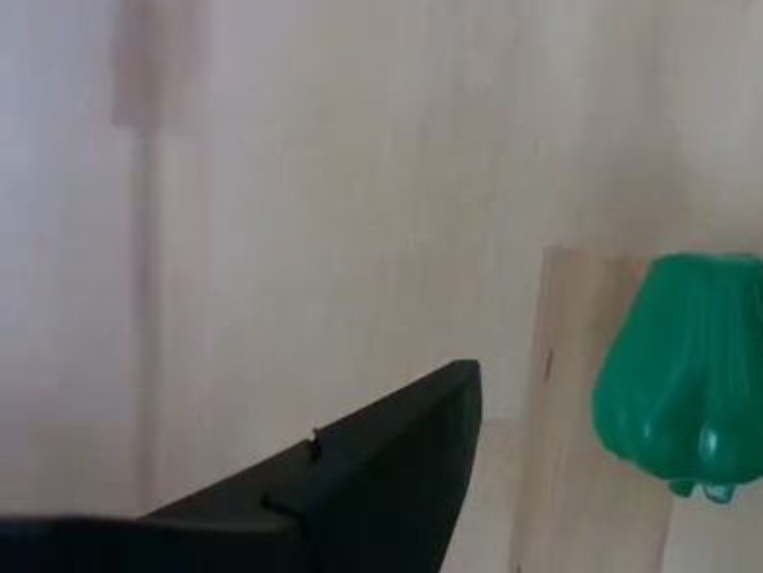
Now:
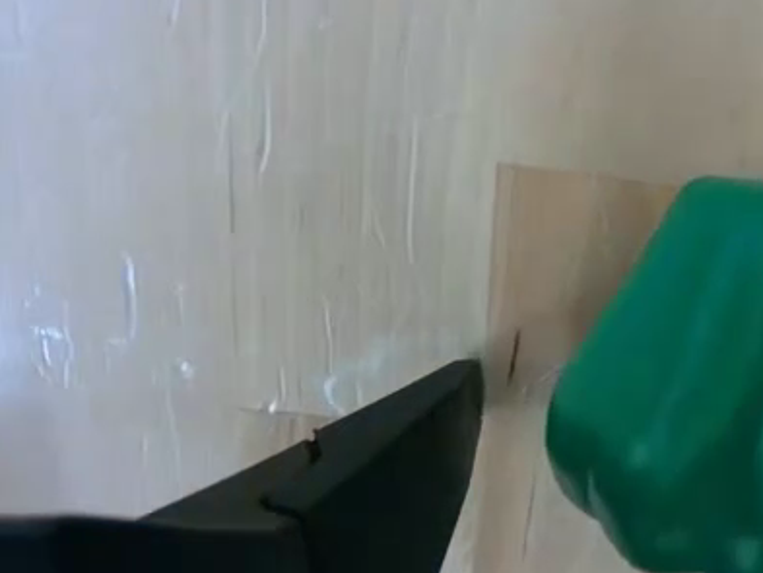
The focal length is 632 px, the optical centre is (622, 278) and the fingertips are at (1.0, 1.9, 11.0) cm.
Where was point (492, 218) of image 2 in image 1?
[537, 280]
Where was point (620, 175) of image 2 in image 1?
[619, 251]
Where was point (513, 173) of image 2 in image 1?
[552, 252]
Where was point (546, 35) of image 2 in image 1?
[573, 174]
